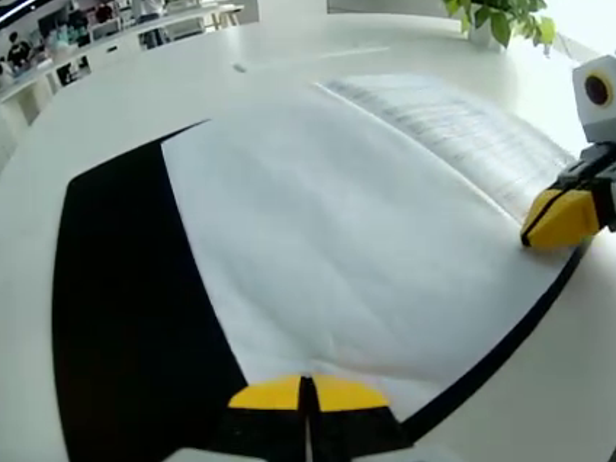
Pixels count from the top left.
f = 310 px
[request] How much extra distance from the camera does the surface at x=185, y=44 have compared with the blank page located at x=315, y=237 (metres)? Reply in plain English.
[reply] The depth of the surface at x=185, y=44 exceeds that of the blank page located at x=315, y=237 by 0.528 m.
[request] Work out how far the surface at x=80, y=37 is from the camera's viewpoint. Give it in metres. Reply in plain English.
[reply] As far as I can tell, the surface at x=80, y=37 is 2.992 m from the camera.
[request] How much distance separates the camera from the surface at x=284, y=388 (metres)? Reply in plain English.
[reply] Along the camera's viewing axis, the surface at x=284, y=388 is 0.091 m out.
